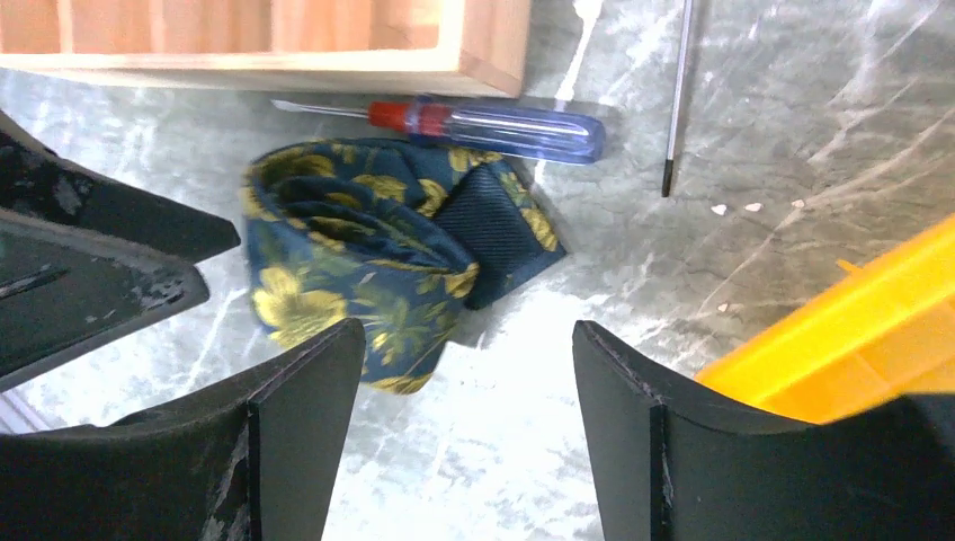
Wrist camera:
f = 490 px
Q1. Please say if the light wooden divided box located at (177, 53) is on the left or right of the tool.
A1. left

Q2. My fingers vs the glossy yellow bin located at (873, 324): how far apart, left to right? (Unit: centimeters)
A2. right 9.2

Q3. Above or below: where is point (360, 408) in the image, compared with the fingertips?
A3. Below

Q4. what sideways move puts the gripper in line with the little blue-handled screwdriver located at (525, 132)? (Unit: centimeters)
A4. right 2.0

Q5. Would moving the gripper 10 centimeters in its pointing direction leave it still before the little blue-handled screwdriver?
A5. No

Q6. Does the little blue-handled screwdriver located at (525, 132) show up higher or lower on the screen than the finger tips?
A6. Higher

